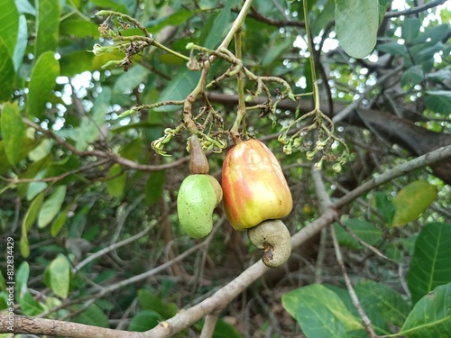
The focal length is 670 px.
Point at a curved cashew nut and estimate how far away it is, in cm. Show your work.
Position in the image: (271, 242)
Edges: (262, 222), (282, 264)
Size in the image = sqrt((282 - 262)^2 + (264 - 222)^2) = 47 px
Physical size ≈ 3.2 cm
Distance = focal length * physical size / size in the image = 670 * 3.2 / 47 = 45.6 cm
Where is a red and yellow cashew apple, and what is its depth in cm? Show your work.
Position in the image: (258, 198)
Edges: (241, 141), (277, 266)
Size in the image = sqrt((277 - 241)^2 + (266 - 141)^2) = 130 px
Physical size ≈ 8.9 cm
Distance = focal length * physical size / size in the image = 670 * 8.9 / 130 = 45.9 cm
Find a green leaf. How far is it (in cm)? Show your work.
Position in the image: (41, 83)
Edges: (32, 115), (50, 51)
Size in the image = sqrt((50 - 32)^2 + (115 - 51)^2) = 66 px
Physical size ≈ 6.7 cm
Distance = focal length * physical size / size in the image = 670 * 6.7 / 66 = 68.0 cm
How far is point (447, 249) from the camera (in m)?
0.633
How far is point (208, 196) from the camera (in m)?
0.451
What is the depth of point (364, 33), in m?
0.475
